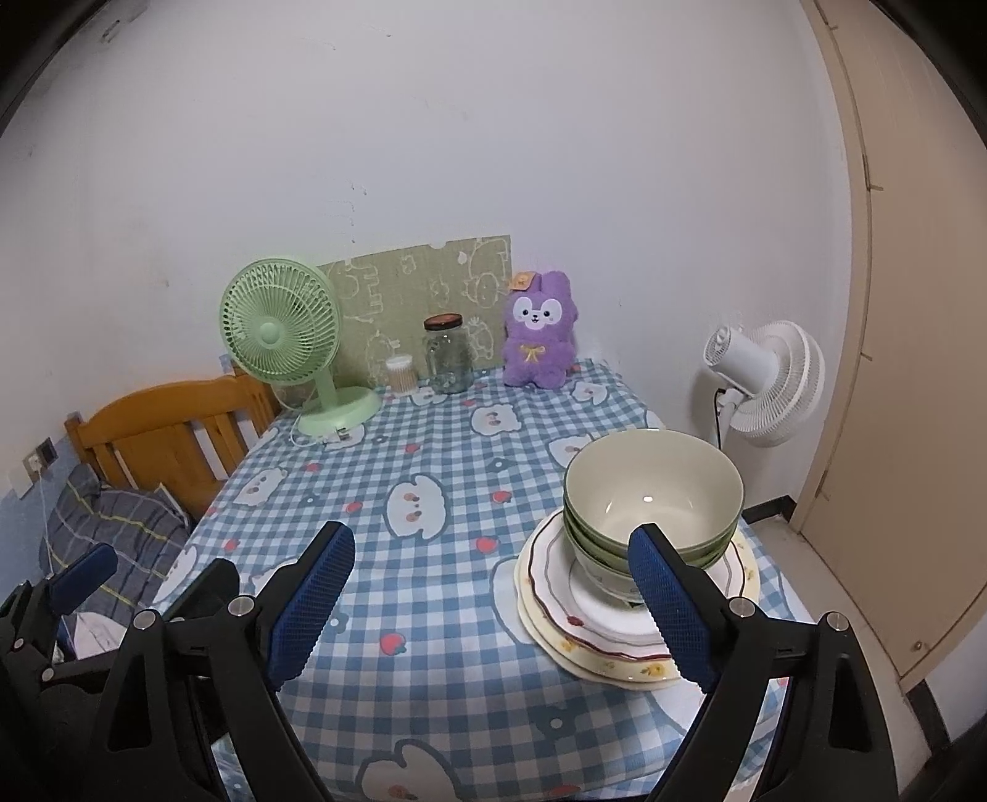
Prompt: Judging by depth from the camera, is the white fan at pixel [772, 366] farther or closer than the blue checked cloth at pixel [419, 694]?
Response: Farther

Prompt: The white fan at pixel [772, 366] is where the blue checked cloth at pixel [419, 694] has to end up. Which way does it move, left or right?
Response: Right

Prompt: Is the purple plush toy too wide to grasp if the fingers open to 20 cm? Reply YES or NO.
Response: NO

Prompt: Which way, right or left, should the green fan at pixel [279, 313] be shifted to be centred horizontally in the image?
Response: Right

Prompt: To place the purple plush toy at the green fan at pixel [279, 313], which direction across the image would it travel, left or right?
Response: Left

